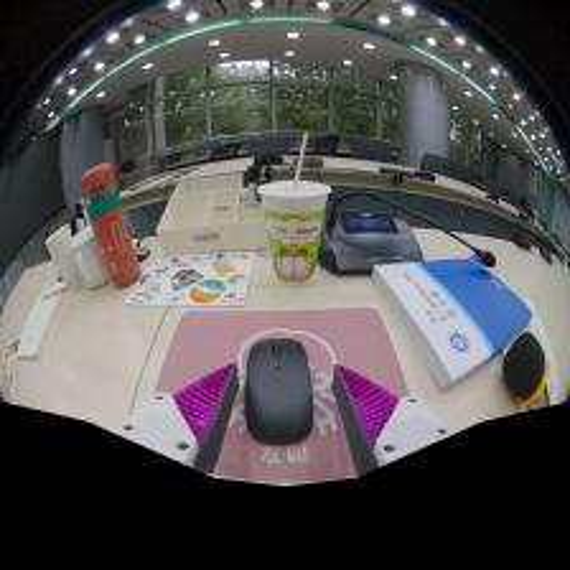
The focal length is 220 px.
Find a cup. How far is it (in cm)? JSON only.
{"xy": [293, 215], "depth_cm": 24.9}
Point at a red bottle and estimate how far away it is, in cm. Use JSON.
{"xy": [123, 253], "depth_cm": 30.3}
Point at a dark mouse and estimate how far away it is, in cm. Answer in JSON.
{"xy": [278, 377], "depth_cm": 18.3}
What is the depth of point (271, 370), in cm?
19.3
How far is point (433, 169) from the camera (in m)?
2.435
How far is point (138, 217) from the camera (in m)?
1.500
